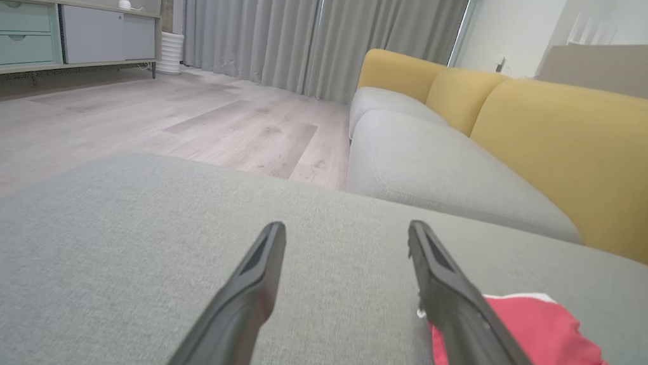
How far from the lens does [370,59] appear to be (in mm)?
2846

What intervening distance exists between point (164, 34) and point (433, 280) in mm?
3379

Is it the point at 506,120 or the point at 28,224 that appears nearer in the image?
the point at 28,224

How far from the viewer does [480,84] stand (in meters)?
1.709

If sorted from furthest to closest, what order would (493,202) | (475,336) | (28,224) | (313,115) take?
(313,115)
(493,202)
(28,224)
(475,336)

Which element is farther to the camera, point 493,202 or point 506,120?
point 506,120

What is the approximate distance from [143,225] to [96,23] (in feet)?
7.580

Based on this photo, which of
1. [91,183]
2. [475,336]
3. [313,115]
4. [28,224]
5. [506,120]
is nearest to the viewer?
[475,336]

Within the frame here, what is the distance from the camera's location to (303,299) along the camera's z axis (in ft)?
0.897

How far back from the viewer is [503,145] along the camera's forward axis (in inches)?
50.48

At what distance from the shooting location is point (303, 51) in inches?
143.22

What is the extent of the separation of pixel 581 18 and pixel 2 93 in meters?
3.110

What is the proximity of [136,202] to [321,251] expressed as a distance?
0.740ft

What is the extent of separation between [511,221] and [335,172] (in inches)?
40.28

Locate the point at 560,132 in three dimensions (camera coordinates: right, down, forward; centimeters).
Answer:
(76.2, -16.4, 95.1)

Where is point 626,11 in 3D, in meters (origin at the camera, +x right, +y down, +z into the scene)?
(1.558, -0.896, 1.489)

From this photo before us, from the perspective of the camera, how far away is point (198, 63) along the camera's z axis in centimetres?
378.1

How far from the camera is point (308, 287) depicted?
0.940 feet

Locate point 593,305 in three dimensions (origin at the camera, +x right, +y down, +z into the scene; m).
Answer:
(0.330, 0.150, 0.339)

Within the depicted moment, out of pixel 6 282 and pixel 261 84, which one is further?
pixel 261 84

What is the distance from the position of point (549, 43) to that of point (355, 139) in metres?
1.274

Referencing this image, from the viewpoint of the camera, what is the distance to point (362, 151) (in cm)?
105.2

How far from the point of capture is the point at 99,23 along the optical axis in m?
2.044
